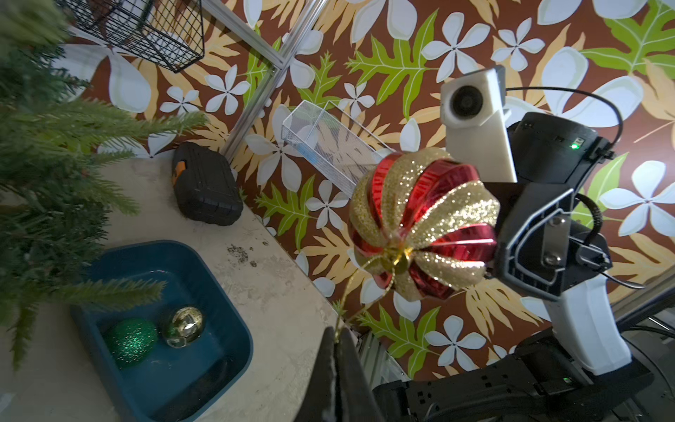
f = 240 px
range to the ball ... 9.5cm
the ball measured width ... 6.6cm
depth to the green glitter ornament ... 29.1cm
